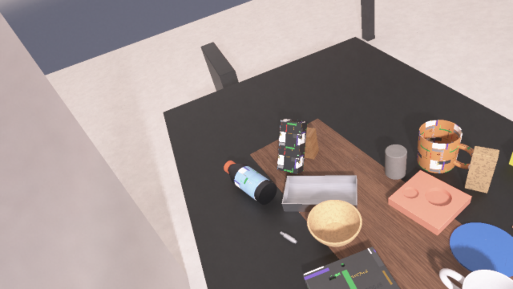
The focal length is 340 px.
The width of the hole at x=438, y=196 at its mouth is 2 in.
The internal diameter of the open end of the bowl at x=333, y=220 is 4 in.
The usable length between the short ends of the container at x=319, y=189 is 6 in.
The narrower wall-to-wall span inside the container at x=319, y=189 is 3 in.
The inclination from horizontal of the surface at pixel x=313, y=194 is 0 degrees.
